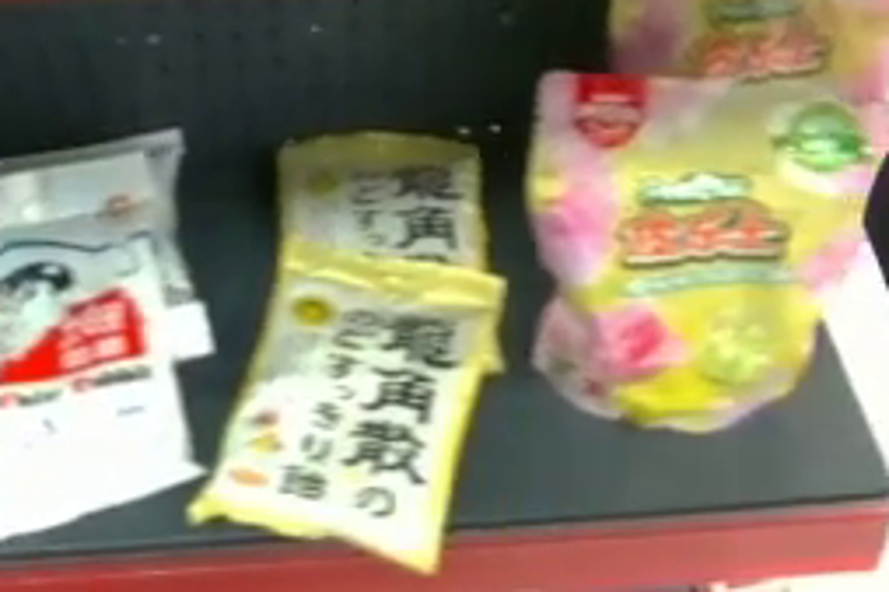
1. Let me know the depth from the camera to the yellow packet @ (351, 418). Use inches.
24.8 in
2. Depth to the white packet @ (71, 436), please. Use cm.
62.6 cm
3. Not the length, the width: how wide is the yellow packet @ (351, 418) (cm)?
12.5 cm
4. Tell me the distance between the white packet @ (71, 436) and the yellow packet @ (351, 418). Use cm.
15.2 cm
